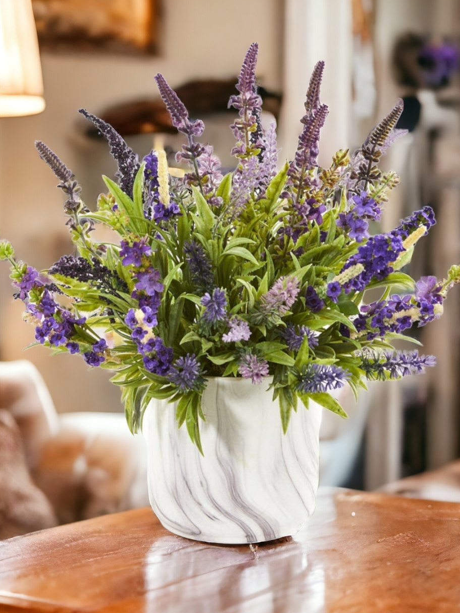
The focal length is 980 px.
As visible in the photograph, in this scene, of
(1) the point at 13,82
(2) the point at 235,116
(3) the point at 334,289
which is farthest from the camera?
(2) the point at 235,116

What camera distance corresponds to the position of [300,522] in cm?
130

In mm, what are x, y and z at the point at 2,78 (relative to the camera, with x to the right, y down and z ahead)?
(-631, -634, 2715)

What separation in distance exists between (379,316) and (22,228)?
2.52m

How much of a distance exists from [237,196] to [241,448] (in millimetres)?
316

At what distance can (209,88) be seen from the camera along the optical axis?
3756 mm

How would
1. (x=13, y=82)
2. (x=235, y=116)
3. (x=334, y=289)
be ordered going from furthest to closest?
(x=235, y=116), (x=13, y=82), (x=334, y=289)

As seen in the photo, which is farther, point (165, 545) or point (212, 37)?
point (212, 37)

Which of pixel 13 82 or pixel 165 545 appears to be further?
pixel 13 82

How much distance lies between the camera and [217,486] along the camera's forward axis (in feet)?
4.06

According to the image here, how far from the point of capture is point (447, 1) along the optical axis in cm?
392

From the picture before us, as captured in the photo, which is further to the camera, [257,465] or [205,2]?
[205,2]

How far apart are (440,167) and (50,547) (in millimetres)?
2942

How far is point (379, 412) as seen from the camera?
152 inches

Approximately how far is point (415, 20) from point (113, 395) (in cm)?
190

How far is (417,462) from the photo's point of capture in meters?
3.98

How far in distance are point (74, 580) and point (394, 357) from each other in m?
0.48

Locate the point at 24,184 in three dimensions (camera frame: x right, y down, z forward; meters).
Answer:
(-0.75, -0.44, 3.57)

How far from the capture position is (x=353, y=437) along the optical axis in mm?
3831

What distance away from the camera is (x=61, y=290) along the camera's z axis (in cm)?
128

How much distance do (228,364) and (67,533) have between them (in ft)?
1.20

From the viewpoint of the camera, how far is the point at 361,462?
12.7 feet

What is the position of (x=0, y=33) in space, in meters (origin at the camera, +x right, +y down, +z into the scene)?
(-0.64, -0.76, 2.74)
